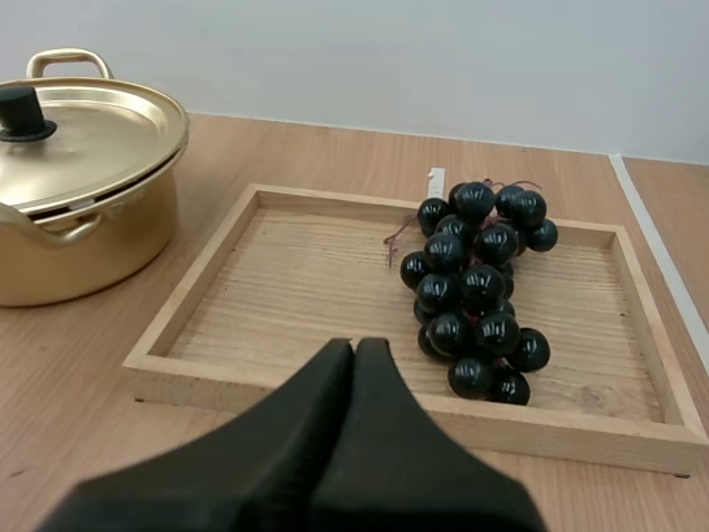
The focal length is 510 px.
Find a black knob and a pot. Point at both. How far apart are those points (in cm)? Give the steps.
Black knob: pixel (18, 112), depth ≈ 26.7 cm
Pot: pixel (89, 148), depth ≈ 28.0 cm
Gap across the image ≈ 3.4 cm
Depth gap = 28.0 - 26.7 = 1.3 cm
Distance = √(gap across the image² + depth gap²) = √(3.4² + 1.3²) = 3.6 cm
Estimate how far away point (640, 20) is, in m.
0.404
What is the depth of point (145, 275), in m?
0.305
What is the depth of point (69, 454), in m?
0.215
